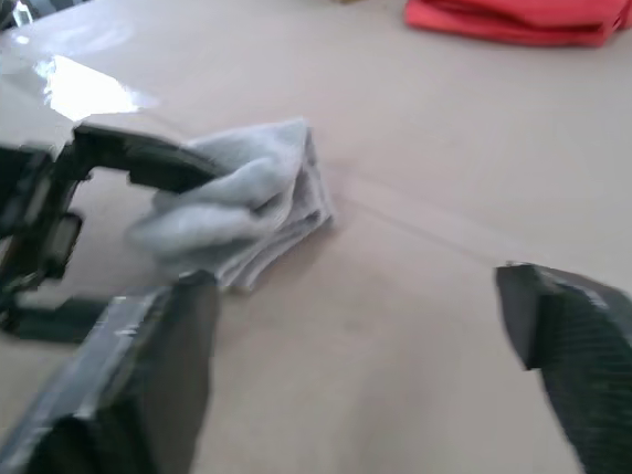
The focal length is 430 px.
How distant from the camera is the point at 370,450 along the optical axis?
14.1cm

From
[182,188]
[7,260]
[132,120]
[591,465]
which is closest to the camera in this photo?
[591,465]

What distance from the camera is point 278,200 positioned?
198 mm

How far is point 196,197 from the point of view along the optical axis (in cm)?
19.2

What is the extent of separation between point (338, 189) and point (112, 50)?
366mm

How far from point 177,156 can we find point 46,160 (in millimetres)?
50

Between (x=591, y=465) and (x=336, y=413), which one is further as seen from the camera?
(x=336, y=413)

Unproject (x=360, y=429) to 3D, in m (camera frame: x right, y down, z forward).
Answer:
(0.015, 0.065, 0.147)

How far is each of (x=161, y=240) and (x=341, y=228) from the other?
0.086 metres

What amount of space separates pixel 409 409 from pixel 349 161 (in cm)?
15.2

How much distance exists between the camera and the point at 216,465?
147mm

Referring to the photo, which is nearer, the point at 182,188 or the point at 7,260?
the point at 7,260

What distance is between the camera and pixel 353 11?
0.449 metres

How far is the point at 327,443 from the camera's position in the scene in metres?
0.146

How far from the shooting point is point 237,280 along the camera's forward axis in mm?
202

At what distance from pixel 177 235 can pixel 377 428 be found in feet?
0.362

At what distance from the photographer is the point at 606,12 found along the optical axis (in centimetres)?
33.6

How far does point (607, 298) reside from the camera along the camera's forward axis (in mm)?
70

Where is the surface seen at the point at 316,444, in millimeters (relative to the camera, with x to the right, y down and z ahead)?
(0, 70, 147)

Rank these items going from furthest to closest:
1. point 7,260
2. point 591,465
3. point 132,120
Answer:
1. point 132,120
2. point 7,260
3. point 591,465

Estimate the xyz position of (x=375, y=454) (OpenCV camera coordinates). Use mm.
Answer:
(19, 71, 140)

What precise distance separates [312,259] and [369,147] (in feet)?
0.310
